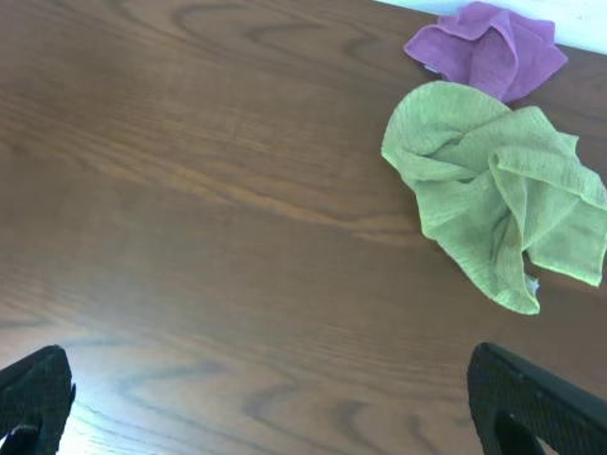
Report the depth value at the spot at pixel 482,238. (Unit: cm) ~49.9 cm.
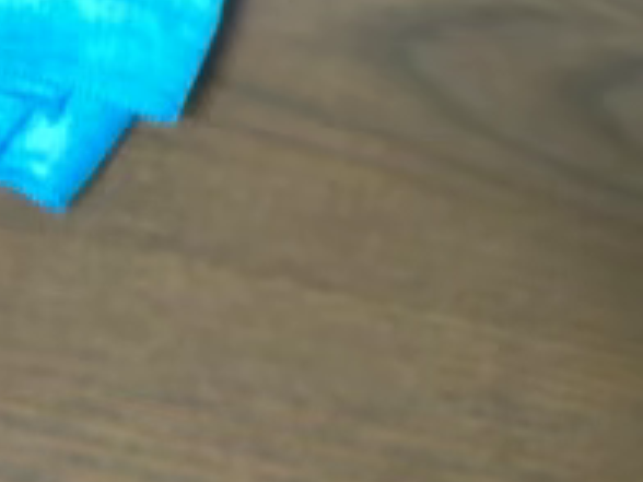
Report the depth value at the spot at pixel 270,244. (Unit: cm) ~43.9 cm.
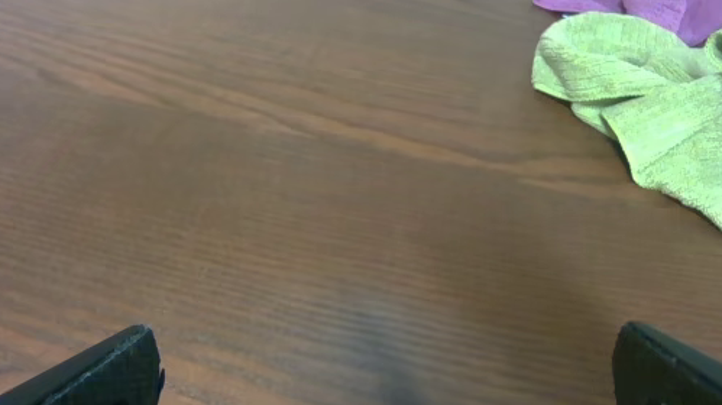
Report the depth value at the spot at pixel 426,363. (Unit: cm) ~22.9 cm.
